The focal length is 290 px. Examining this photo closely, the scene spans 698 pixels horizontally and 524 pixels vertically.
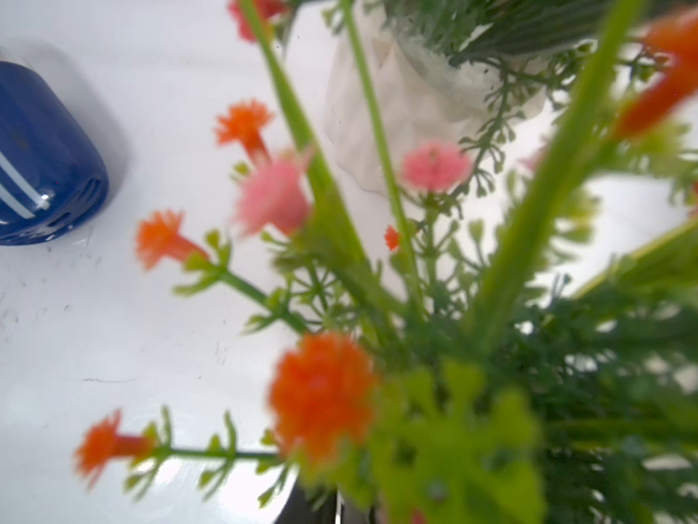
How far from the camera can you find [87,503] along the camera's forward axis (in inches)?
5.36

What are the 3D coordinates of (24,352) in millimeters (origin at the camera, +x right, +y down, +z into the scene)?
(-145, 38, 135)

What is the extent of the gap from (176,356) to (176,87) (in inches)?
5.13

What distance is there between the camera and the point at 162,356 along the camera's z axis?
146 millimetres

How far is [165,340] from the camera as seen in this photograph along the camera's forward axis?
0.481ft

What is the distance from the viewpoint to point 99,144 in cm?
14.7

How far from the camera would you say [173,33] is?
15.8cm

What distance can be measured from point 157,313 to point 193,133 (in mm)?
88

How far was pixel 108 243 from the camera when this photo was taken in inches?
5.69

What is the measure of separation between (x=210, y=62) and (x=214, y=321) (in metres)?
0.131

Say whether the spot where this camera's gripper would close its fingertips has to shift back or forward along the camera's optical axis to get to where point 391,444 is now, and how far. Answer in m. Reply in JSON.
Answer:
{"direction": "back", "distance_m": 0.052}

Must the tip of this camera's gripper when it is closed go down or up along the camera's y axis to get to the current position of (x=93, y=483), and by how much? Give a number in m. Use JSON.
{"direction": "down", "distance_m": 0.039}

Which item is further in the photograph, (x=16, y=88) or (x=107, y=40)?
(x=107, y=40)

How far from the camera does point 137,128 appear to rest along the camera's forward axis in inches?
5.94

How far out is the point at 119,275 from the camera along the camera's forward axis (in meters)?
0.145

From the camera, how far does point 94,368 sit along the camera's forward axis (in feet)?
0.460

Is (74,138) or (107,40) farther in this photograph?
(107,40)

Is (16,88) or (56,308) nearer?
(16,88)

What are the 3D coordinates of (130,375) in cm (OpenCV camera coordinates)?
(-10.3, 5.0, 14.3)

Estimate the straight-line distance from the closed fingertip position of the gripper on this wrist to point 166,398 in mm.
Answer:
103

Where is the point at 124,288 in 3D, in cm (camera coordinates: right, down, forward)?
(-10.8, 1.2, 14.5)

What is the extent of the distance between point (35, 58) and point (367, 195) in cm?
17.4

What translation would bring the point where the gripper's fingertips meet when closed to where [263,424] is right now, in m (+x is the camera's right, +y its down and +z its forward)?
(-0.046, 0.029, 0.056)

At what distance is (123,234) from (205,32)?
4.38 inches

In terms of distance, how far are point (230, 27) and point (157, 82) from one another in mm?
49
